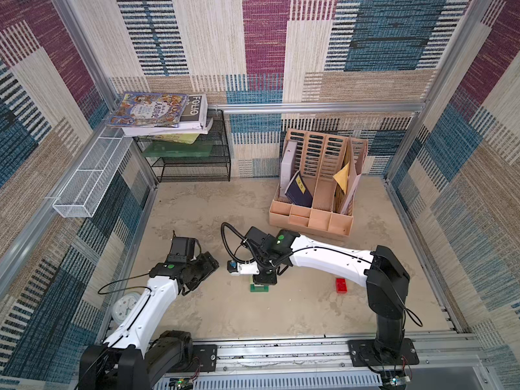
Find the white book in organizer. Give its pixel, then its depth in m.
(288, 162), 0.992 m
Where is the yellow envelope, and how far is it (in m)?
(341, 177), 0.880 m
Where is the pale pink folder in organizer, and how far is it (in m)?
(346, 208), 0.952 m
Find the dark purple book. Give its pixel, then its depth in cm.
(297, 191), 104.3 cm
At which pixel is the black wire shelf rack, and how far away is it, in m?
(206, 156), 0.952 m
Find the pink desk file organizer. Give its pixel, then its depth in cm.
(320, 174), 118.0 cm
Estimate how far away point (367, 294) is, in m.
0.48
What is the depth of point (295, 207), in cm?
100.0
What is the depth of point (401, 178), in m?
1.17
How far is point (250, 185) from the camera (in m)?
1.22
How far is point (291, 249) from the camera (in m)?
0.58
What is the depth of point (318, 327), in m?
0.81
